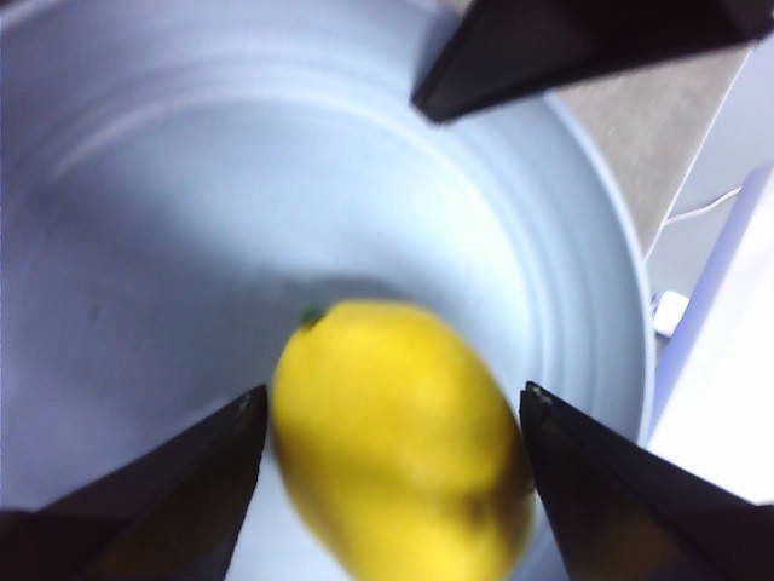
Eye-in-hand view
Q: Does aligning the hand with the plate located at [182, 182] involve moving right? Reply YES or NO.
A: NO
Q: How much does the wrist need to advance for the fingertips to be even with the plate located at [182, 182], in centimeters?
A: 5.5
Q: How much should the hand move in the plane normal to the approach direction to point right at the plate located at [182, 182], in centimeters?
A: 6.6 to the left, then 4.4 up
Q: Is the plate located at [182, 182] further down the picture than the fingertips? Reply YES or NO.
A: NO
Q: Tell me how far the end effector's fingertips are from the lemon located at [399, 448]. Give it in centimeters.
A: 2.3
